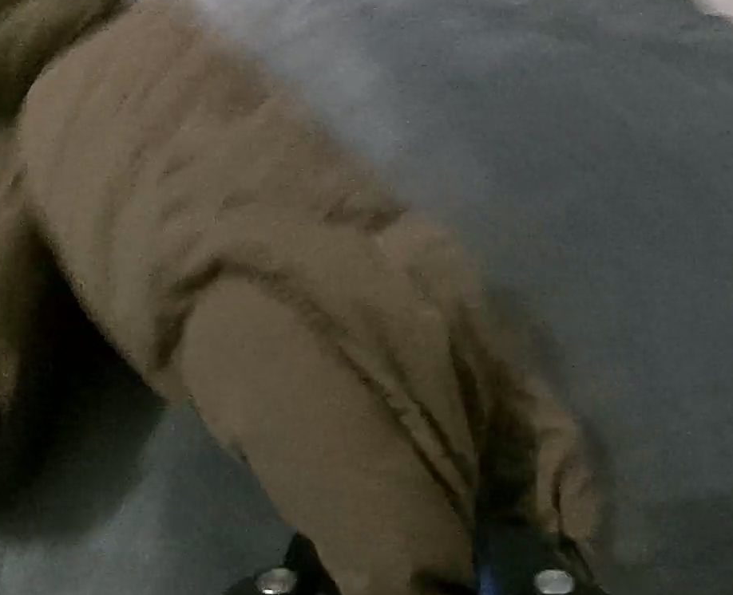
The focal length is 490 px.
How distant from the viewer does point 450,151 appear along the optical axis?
0.895 ft

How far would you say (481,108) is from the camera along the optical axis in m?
0.309

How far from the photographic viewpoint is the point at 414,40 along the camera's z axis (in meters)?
0.392

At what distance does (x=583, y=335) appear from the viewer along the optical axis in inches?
7.44

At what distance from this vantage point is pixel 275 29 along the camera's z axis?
42.3 cm

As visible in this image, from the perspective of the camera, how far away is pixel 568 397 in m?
0.170

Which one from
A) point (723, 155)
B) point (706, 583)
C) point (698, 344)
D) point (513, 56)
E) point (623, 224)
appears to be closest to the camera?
point (706, 583)

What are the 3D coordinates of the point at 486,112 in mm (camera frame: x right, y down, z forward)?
(77, -126, 306)

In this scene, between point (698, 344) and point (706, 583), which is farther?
point (698, 344)

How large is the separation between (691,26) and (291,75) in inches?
23.43

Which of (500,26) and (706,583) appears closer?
(706,583)

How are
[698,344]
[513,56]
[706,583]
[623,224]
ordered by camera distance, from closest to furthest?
[706,583] → [698,344] → [623,224] → [513,56]

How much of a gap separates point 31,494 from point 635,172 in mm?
348

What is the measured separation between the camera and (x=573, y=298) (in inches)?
7.94

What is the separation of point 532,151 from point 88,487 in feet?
0.925

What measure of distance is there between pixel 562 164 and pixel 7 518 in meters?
0.322

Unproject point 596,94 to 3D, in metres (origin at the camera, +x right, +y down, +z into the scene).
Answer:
(0.174, -0.166, 0.334)

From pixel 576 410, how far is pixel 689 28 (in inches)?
26.39

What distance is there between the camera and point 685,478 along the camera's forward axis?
0.147 m

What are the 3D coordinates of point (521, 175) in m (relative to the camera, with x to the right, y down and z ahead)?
(0.084, -0.069, 0.259)

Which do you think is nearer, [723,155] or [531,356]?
[531,356]

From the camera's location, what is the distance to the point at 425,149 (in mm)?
274

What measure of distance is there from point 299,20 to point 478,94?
23.1cm
